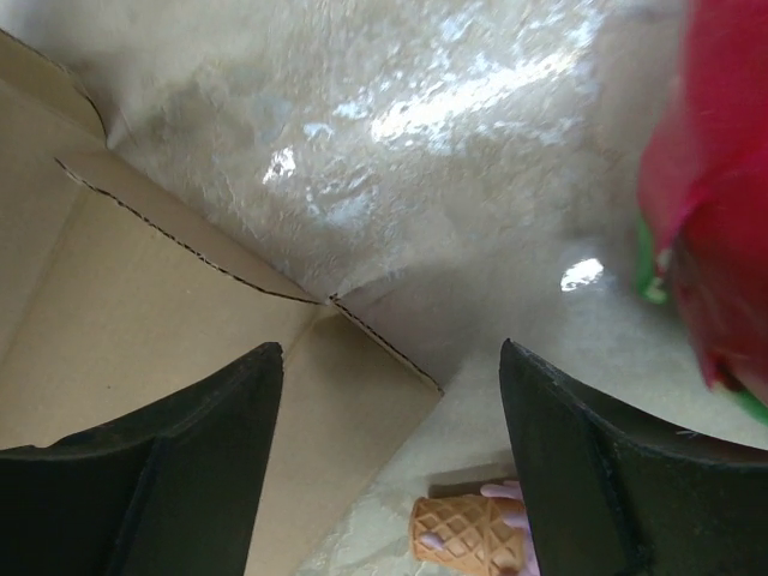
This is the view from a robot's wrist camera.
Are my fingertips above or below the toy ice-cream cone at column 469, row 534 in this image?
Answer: above
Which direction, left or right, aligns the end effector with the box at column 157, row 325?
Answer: left
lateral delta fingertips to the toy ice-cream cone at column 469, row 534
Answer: 1.0 inches to the right
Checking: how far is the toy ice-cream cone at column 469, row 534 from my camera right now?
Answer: 6.0 inches
